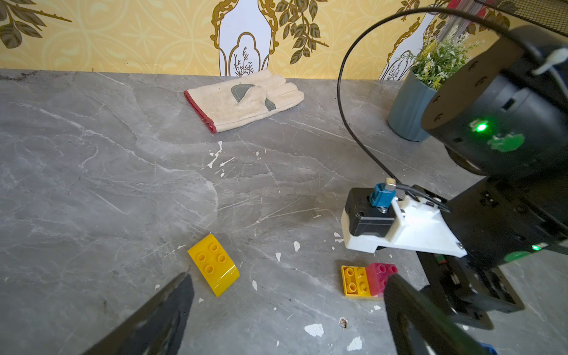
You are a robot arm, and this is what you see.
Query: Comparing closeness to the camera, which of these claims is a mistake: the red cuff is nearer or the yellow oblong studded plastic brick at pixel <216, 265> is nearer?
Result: the red cuff is nearer
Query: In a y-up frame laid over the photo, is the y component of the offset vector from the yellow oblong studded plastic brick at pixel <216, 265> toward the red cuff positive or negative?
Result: positive
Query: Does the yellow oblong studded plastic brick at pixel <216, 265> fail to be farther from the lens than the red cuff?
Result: yes
